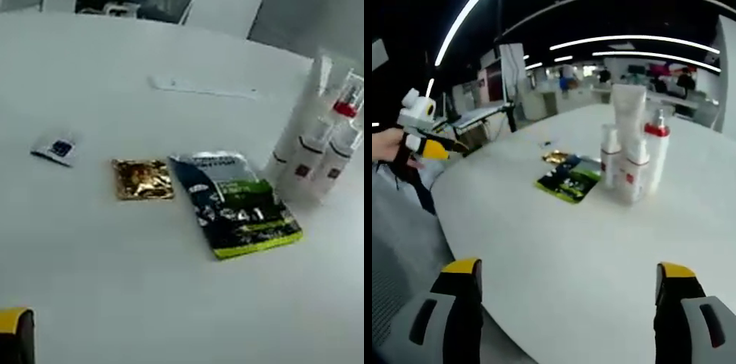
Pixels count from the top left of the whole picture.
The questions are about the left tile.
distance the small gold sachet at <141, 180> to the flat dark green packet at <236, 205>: 11.0 centimetres
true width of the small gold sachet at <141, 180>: 6.3 centimetres
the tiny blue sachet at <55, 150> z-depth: 31.2 centimetres
